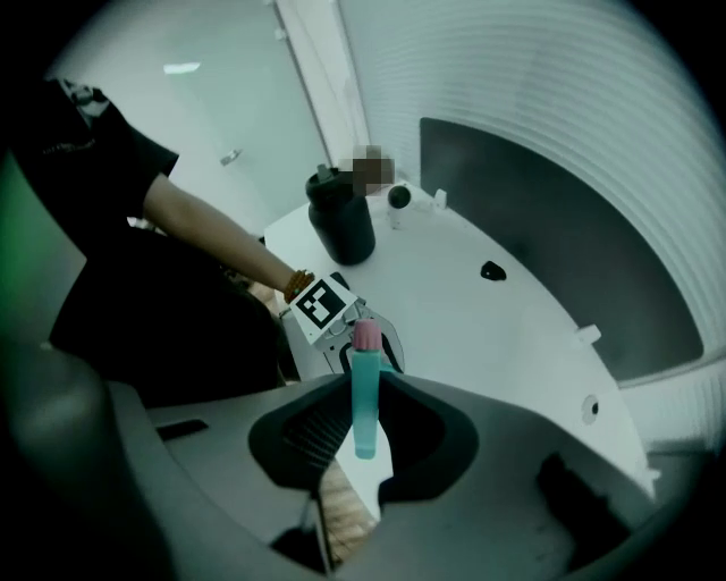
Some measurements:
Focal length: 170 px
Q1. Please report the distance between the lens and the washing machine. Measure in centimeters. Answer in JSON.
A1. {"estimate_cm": null}

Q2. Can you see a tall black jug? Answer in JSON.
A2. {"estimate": true}

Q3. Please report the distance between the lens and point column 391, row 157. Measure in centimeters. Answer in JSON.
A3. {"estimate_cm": 59.5}

